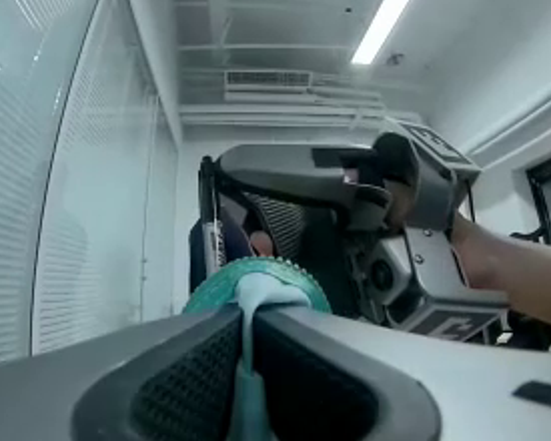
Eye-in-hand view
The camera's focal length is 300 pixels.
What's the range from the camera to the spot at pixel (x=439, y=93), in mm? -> Close to 3260 mm.
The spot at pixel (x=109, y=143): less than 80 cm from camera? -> no
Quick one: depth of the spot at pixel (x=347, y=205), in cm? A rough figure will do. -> Close to 19 cm.
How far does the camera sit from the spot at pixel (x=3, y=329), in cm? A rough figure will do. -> Estimated at 52 cm.
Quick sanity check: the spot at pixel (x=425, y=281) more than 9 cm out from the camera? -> yes
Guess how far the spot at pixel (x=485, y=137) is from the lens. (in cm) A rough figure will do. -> I'd say 228 cm.
